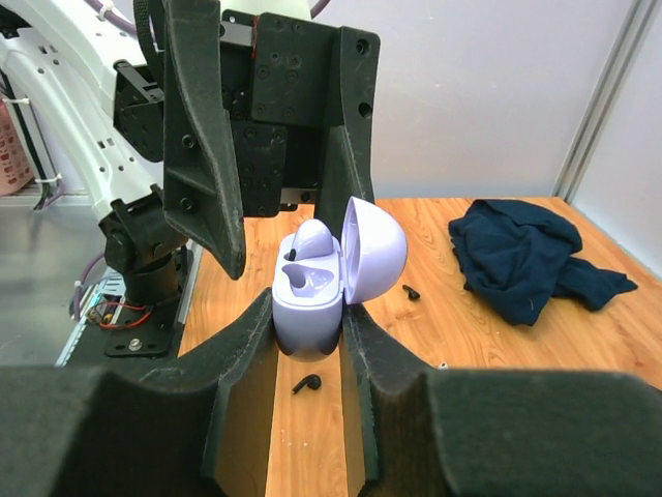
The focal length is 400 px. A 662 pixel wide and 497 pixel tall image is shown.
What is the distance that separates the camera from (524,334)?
20.22 inches

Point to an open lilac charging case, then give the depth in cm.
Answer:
(308, 302), 10.9 cm

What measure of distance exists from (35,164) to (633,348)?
3.145ft

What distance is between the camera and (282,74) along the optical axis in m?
0.192

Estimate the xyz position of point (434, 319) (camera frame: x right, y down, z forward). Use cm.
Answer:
(14.1, 9.7, 52.9)

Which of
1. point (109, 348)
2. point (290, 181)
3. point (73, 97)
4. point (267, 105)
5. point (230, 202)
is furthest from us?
point (109, 348)

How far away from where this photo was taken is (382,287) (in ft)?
0.369

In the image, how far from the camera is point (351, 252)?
12.3 cm

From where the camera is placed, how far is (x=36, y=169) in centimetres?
70.1

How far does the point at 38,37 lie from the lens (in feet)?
1.273

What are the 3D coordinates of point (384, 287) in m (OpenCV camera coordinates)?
(0.016, 0.012, 0.113)

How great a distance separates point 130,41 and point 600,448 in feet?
1.290

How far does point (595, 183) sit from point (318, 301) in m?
0.868

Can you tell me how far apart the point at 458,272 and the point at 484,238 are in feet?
0.210

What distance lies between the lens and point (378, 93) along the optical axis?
2.335 feet

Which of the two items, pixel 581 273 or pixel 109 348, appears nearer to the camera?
pixel 109 348

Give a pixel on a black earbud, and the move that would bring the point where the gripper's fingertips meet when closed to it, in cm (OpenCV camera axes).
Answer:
(313, 381), offset (-0.9, 12.7, 28.5)

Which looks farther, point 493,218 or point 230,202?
point 493,218

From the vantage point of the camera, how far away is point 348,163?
180 millimetres
